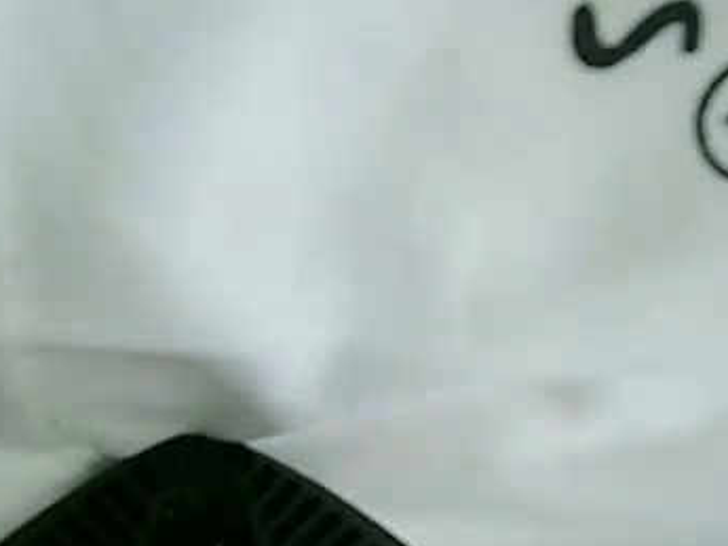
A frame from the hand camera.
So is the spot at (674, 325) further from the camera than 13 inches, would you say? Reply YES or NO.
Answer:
NO
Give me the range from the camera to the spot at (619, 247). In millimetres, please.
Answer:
142 millimetres
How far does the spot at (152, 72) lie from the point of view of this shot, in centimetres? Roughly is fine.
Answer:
12 centimetres
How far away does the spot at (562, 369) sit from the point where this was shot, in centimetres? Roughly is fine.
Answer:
15 centimetres
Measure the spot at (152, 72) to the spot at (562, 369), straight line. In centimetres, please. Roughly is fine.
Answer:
7 centimetres
